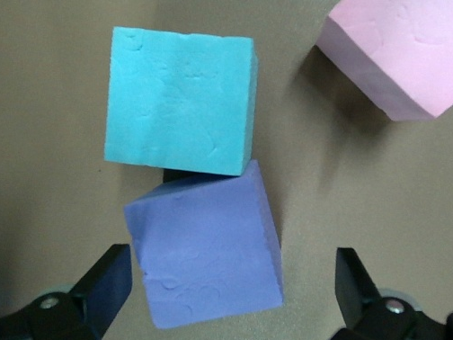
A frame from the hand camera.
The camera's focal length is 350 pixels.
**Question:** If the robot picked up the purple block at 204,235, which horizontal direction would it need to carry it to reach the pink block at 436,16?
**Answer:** Right.

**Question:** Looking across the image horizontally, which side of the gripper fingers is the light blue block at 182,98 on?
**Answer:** Left.

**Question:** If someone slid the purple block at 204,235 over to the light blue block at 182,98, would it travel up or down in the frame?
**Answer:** Up.

